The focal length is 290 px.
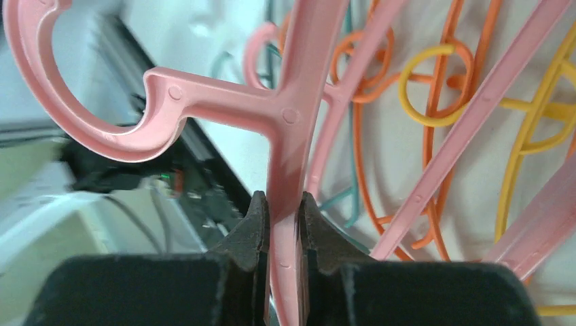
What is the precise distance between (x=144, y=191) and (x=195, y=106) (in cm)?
53.2

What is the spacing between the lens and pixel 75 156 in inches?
14.64

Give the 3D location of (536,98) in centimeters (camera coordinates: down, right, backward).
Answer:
(-4.2, 16.2, -19.1)

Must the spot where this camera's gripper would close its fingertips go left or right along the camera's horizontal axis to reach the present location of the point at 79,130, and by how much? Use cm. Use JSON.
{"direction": "left", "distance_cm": 9.8}

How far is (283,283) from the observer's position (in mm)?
126

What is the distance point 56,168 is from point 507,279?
18.41 inches

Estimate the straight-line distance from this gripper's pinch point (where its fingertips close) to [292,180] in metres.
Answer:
0.030

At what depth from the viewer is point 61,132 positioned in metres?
0.672

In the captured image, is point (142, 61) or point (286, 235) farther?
point (142, 61)

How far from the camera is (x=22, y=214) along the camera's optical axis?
14.17 inches

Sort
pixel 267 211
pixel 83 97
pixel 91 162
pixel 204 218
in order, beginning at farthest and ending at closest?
pixel 83 97, pixel 204 218, pixel 91 162, pixel 267 211

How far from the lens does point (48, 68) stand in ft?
0.427

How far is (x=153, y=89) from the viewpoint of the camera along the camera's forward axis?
0.119 metres

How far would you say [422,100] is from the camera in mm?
250

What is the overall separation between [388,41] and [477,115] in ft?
0.306

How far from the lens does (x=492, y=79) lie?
7.77 inches

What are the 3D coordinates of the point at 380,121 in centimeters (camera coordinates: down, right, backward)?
(-4.0, 8.5, -27.5)

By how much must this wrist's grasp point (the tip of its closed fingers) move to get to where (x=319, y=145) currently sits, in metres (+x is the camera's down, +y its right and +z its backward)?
(-0.034, 0.030, -0.138)

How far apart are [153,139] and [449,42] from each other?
0.697ft

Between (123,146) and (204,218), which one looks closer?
(123,146)

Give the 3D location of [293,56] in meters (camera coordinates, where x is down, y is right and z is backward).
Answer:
(-0.037, 0.001, -0.100)

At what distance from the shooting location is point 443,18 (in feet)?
0.751

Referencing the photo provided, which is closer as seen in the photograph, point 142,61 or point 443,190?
point 443,190

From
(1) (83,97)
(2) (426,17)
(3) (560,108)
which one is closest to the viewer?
(3) (560,108)

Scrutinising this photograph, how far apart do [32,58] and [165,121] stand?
0.064m

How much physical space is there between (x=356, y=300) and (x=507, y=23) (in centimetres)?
25.5

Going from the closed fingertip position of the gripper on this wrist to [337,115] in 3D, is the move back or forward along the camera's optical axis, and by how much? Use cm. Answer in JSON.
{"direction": "forward", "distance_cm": 11.9}
